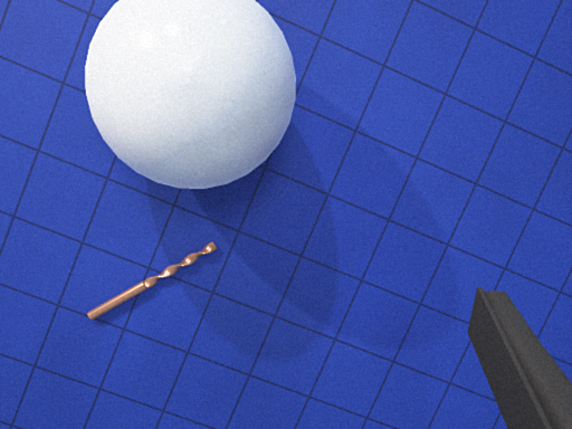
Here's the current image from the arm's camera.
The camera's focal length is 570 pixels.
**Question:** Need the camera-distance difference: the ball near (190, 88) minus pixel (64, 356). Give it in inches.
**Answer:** -2.6 inches.

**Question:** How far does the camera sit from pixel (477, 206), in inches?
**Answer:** 7.8 inches.

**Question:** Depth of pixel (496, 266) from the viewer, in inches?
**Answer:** 8.0 inches.

